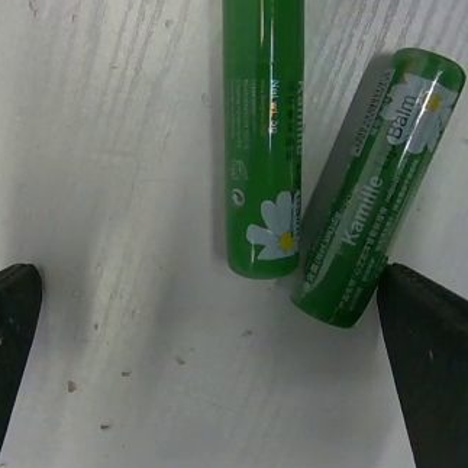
- Which way should the camera pan to push the green tube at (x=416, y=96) out of the frame as quickly as possible: left or right?
= left
- Would the green tube be left of centre in a horizontally flipped copy of this image?
= yes
